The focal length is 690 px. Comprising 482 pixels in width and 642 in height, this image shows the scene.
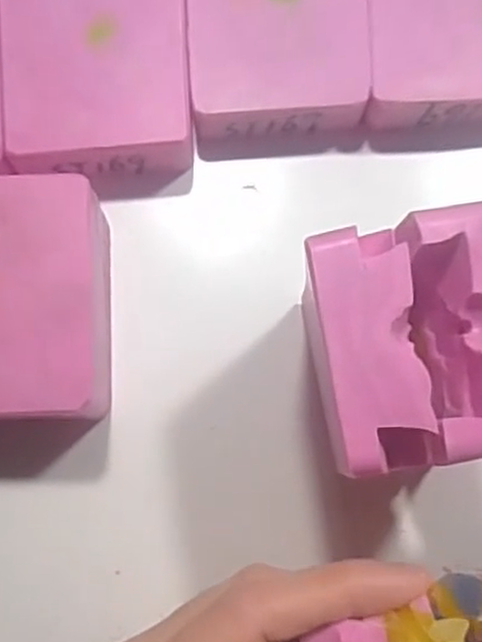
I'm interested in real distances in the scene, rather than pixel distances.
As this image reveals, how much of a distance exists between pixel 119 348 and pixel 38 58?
0.302 feet

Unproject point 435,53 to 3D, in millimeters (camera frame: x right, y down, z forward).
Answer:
(56, -77, 227)

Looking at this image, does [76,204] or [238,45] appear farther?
[238,45]

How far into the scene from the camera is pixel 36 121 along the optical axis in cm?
22.0

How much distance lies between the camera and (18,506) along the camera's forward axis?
0.215 metres

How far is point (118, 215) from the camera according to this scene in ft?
0.768

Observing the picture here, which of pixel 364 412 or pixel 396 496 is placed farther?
pixel 396 496

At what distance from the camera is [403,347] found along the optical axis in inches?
6.19

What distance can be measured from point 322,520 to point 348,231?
0.097 metres

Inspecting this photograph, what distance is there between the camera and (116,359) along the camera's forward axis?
22.4 centimetres

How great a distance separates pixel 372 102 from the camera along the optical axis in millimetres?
226

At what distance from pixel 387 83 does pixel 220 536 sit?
0.481ft

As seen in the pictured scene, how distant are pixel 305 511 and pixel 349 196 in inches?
4.01

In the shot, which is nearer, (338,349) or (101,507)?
(338,349)

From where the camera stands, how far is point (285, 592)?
0.145 m

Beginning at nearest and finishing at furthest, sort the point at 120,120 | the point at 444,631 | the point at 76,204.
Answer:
the point at 444,631 → the point at 76,204 → the point at 120,120

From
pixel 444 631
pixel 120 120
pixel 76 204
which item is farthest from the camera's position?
pixel 120 120

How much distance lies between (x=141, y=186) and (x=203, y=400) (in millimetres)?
74

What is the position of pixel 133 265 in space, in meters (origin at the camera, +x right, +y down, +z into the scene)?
(-0.036, -0.018, 0.232)

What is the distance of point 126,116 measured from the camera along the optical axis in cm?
22.1

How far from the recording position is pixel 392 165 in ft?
0.784

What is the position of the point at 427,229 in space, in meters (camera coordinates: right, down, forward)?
(0.040, -0.019, 0.161)

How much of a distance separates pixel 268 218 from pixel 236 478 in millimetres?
85
